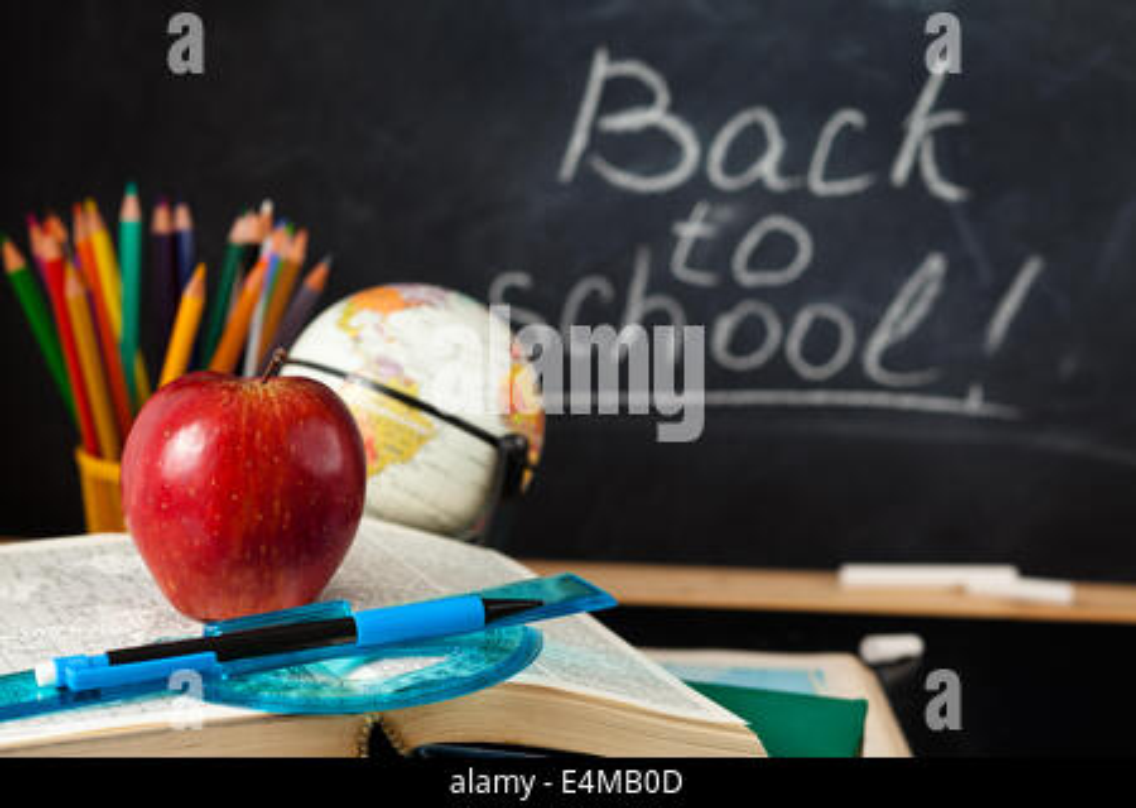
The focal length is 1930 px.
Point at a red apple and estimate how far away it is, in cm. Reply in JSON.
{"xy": [243, 491], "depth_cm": 57.0}
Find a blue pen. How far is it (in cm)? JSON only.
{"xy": [324, 637], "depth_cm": 54.1}
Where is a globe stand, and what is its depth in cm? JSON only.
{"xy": [501, 445], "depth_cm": 70.3}
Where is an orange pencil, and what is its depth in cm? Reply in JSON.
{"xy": [102, 324], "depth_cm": 76.9}
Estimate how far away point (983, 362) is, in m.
0.999
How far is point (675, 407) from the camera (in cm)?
102.6
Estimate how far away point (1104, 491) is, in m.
1.008
